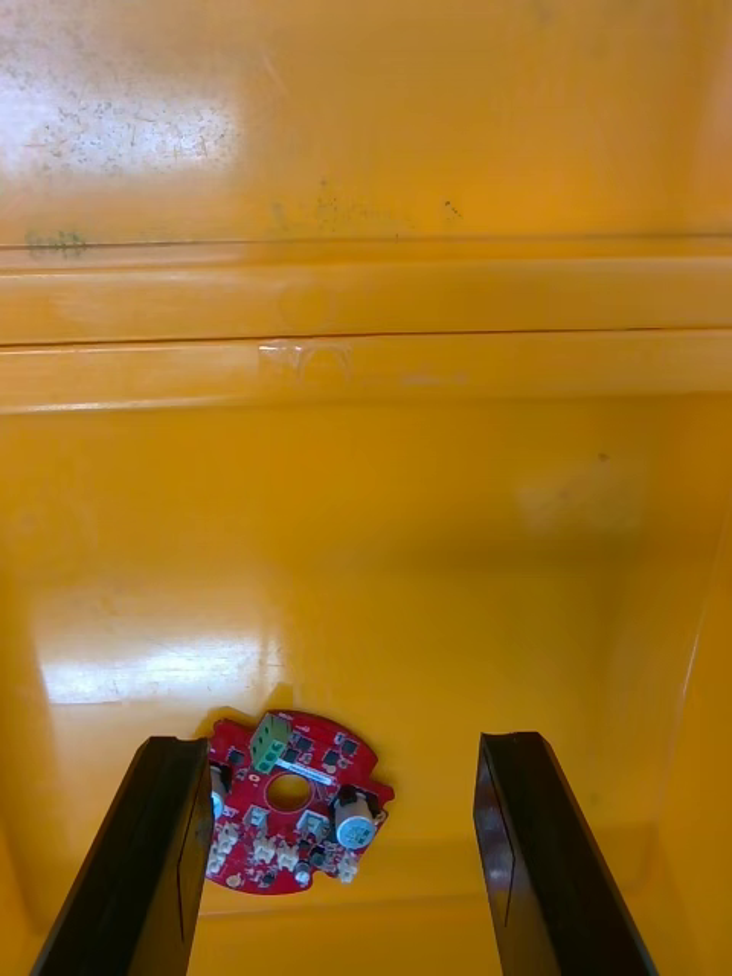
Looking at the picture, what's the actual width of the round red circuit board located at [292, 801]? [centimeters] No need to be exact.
I'd estimate 7 cm.
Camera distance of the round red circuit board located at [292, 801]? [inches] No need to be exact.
Close to 10 in.
